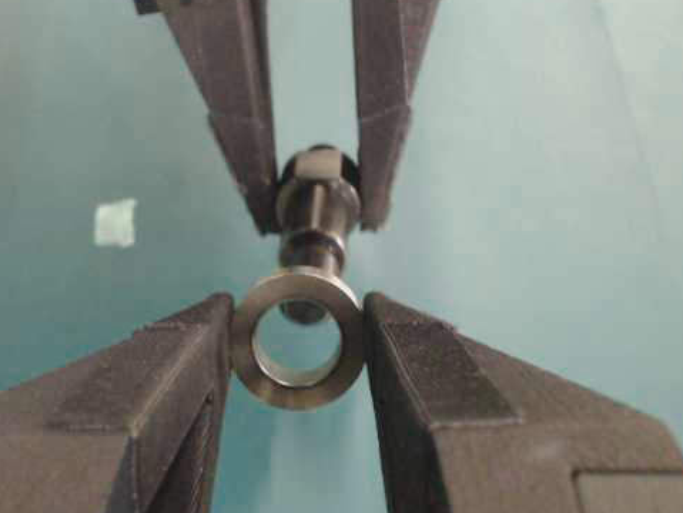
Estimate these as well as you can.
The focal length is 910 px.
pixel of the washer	x=297, y=337
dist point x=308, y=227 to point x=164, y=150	12.7 cm
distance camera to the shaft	18.1 cm
